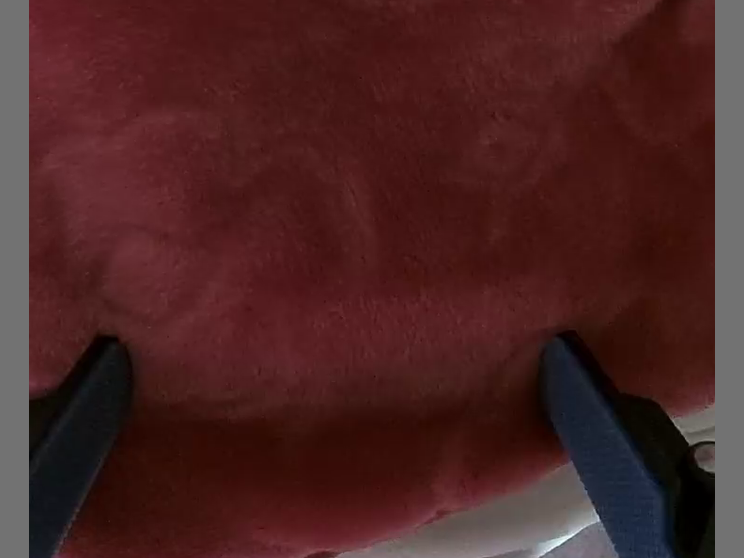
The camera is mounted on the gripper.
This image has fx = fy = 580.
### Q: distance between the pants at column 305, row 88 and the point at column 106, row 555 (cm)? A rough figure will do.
~10 cm

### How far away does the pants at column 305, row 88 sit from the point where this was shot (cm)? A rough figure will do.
~10 cm

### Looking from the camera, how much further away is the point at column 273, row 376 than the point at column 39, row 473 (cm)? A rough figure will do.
~4 cm

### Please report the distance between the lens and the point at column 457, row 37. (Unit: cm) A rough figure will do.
~10 cm

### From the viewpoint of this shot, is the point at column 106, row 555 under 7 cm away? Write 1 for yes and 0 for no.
0

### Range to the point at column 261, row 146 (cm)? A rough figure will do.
~10 cm

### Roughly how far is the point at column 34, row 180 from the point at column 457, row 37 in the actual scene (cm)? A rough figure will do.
~8 cm

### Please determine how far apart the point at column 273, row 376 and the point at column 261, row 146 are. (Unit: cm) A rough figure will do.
~4 cm

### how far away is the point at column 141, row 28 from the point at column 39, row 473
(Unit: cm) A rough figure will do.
~7 cm

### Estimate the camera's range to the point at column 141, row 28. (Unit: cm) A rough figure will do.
~9 cm

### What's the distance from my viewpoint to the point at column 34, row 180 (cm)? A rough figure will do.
~9 cm

